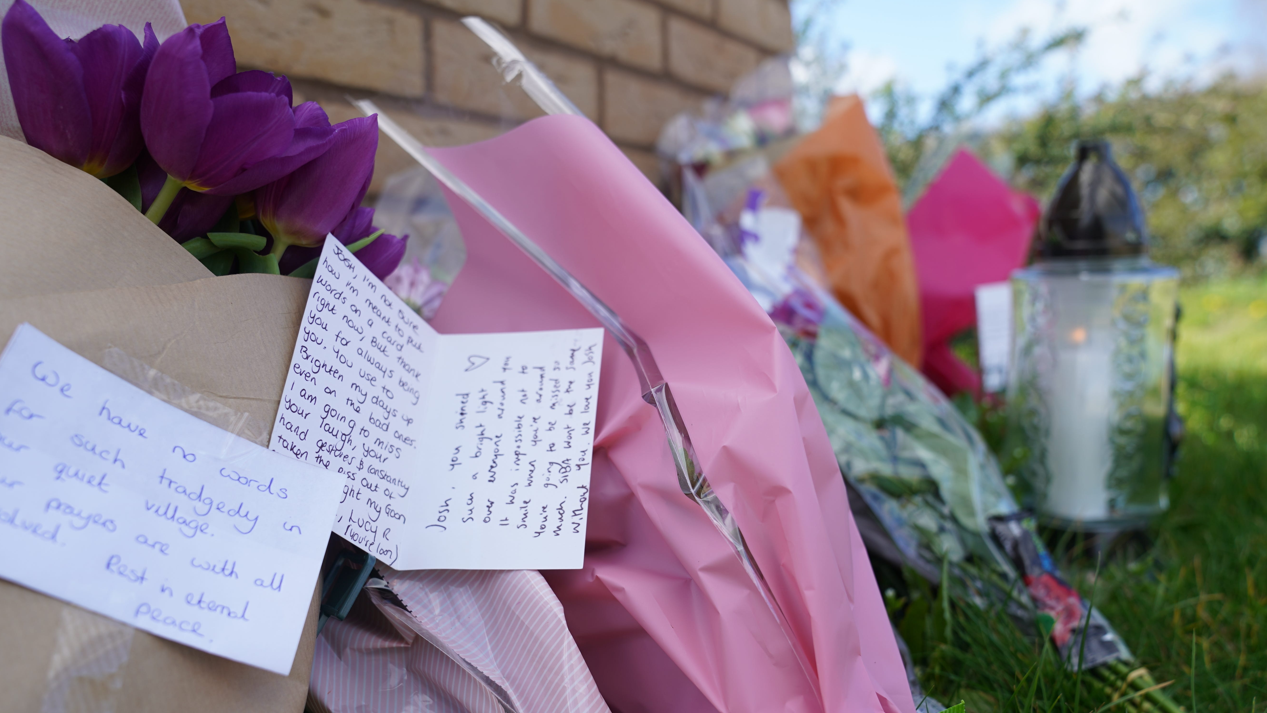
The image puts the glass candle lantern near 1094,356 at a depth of 66.5 centimetres.
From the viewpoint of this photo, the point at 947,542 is 53.2 centimetres away.
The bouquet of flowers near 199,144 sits 30.5 centimetres from the camera.
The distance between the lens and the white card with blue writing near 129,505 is 26.9 centimetres.
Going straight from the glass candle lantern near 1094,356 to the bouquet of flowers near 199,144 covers 60.4 centimetres.
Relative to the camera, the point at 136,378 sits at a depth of 28.0 centimetres.
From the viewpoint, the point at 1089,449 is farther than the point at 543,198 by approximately 26.3 centimetres.
